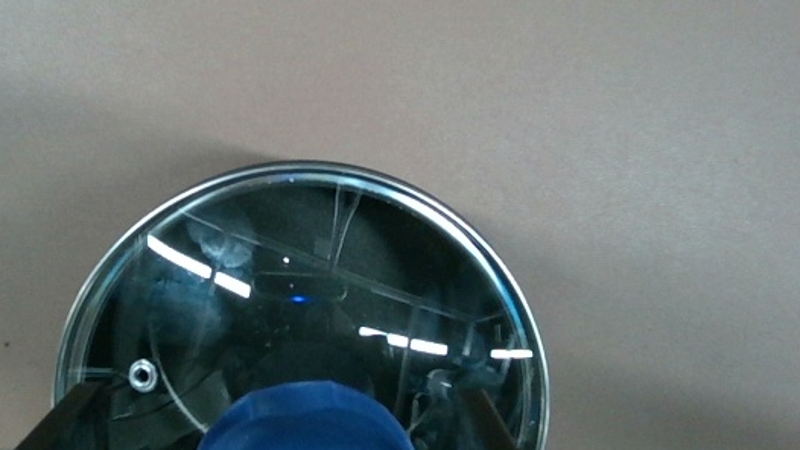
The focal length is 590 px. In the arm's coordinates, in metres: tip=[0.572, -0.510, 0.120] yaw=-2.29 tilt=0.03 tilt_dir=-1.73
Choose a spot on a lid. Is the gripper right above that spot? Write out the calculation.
Lid: at (280, 272)
Spot straight below the gripper: (281, 422)
Error right in the picture ≈ -0.002 m
Error up in the picture ≈ 0.027 m
Picture right, in the arm's axes = (cos(yaw), sin(yaw)) = (cos(-2.29), sin(-2.29)) = (-0.659, -0.752)
Picture up, in the arm's axes = (-sin(yaw), cos(yaw)) = (0.752, -0.659)
Move = error right × picture right + error up × picture up = -0.002 × (-0.659, -0.752) + 0.027 × (0.752, -0.659) = (0.022, -0.016) m
Goal = tip + move = (0.572, -0.510) + (0.022, -0.016) = (0.594, -0.526) m
Length of the move = √(0.022² + (-0.016)²) = 0.027 m
Lined up (within 0.02 m)? 0.027 ≥ 0.02, so no
